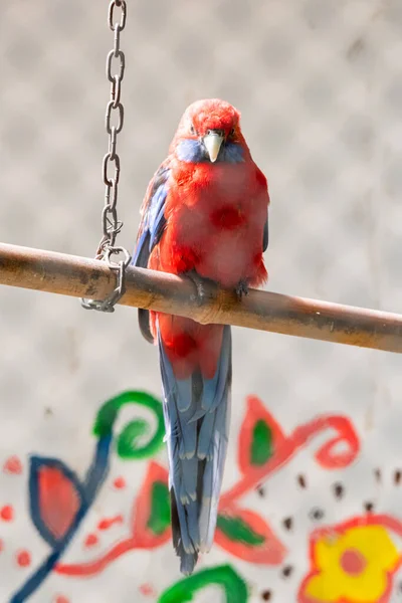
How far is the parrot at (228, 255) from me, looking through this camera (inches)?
32.9 in
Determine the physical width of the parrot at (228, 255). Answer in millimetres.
87 mm
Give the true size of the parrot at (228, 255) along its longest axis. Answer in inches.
13.2 in
